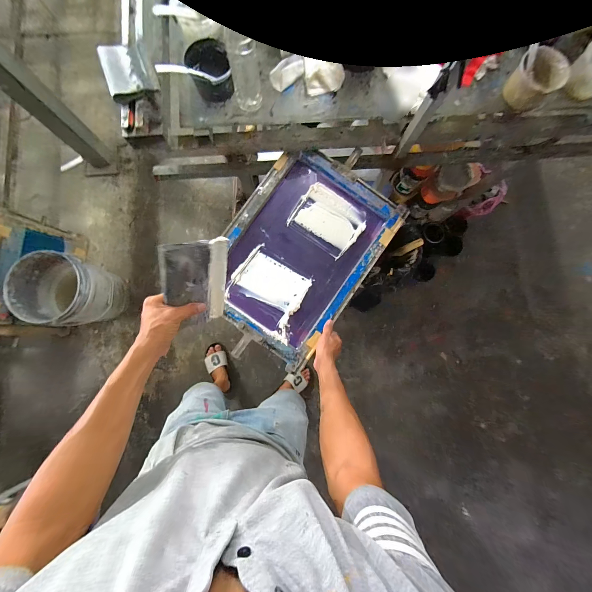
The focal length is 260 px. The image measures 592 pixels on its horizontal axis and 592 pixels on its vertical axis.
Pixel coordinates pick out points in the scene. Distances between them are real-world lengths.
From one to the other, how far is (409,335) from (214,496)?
4.252ft

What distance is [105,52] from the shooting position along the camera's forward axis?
603mm

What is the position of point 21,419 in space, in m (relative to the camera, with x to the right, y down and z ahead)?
(-1.292, 0.583, 1.214)

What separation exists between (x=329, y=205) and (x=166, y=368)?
3.786 ft

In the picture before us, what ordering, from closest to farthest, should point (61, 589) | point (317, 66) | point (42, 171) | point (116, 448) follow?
point (61, 589) < point (116, 448) < point (317, 66) < point (42, 171)

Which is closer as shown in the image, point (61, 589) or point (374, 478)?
point (61, 589)

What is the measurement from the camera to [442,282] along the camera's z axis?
4.416 ft

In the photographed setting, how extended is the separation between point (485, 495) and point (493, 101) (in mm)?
1636

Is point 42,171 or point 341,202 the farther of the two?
point 42,171

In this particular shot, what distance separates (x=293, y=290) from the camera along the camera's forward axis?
0.739 meters

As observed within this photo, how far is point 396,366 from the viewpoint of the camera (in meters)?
1.364

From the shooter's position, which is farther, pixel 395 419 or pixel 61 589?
pixel 395 419

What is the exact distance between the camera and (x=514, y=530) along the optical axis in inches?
46.82

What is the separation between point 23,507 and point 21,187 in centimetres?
181.2

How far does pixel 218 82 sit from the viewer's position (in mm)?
589

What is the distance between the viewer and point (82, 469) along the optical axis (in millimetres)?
322

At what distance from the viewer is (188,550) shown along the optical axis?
22.2 centimetres

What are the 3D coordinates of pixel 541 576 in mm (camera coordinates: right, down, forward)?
(1107, 1262, 1162)

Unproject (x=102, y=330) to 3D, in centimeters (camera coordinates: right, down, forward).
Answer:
(-102.8, 18.4, 136.8)

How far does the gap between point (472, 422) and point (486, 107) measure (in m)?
1.383

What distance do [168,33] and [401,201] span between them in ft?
3.228

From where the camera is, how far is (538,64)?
0.612 m

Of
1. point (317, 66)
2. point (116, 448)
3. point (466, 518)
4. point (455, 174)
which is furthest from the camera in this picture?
point (466, 518)
